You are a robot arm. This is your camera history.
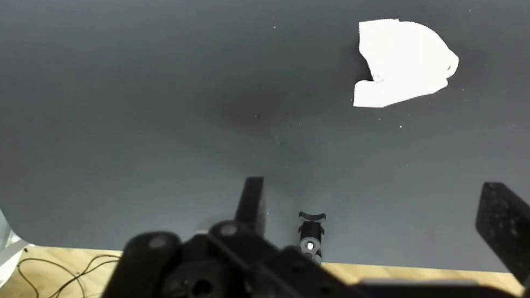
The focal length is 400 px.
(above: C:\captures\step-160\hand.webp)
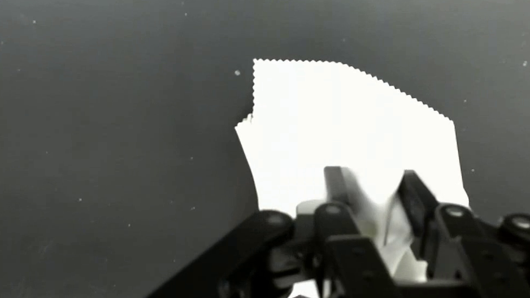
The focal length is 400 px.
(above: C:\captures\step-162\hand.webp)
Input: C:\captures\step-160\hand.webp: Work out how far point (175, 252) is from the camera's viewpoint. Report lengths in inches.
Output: 4.2
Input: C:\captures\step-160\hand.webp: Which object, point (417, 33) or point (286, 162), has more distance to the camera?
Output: point (286, 162)
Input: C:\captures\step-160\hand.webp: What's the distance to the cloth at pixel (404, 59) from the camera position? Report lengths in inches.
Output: 21.7
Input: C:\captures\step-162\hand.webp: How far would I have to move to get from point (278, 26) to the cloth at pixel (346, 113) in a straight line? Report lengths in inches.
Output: 2.1
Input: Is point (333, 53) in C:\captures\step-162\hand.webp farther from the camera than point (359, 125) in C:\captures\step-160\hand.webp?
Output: no
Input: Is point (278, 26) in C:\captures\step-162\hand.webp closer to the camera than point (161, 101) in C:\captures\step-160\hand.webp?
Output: yes
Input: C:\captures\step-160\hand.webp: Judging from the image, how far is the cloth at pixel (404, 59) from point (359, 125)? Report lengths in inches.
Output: 5.0
